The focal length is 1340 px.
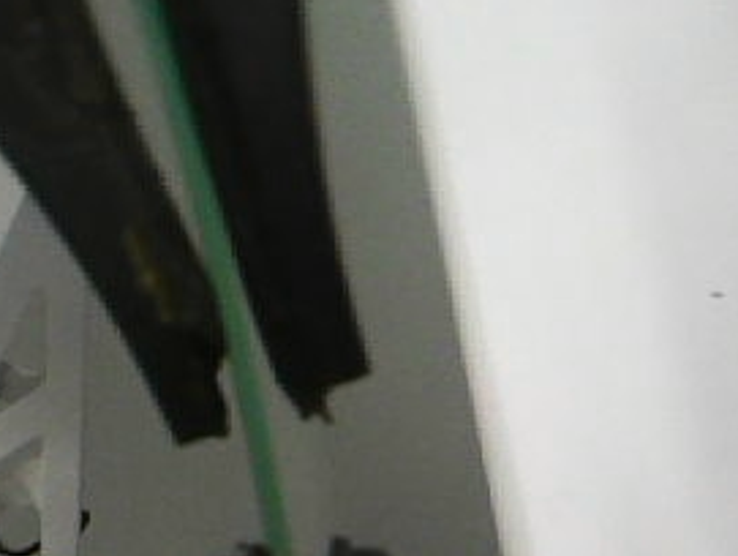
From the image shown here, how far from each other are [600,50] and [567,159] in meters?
0.033

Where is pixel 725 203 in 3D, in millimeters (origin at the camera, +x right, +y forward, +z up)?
(82, 317, 17)

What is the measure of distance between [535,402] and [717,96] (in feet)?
0.287

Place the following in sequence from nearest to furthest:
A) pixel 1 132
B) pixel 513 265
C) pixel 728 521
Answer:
pixel 1 132, pixel 728 521, pixel 513 265

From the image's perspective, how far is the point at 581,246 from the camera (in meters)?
0.325

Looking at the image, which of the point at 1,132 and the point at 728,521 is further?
the point at 728,521

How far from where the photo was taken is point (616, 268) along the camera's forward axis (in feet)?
1.047

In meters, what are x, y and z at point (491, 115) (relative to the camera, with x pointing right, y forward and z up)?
(0.032, 0.353, 0.042)

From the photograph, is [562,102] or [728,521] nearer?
[728,521]

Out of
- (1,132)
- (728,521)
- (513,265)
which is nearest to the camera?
(1,132)

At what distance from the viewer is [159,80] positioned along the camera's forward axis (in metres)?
0.118

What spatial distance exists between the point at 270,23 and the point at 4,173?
33.0 centimetres

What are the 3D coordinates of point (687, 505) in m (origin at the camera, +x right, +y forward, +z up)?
(0.067, 0.287, -0.048)

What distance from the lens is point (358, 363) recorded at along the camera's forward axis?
0.121 meters

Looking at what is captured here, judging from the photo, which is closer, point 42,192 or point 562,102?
point 42,192

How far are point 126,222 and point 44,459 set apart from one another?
0.407 meters

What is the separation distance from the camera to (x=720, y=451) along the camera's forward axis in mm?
290

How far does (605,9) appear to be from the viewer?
1.165 ft

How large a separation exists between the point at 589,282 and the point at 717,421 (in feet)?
0.150

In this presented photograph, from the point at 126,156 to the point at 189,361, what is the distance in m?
0.020

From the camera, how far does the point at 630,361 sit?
0.307 metres

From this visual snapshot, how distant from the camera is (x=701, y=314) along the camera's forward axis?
30.6cm

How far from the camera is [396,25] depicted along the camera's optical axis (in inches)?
15.30
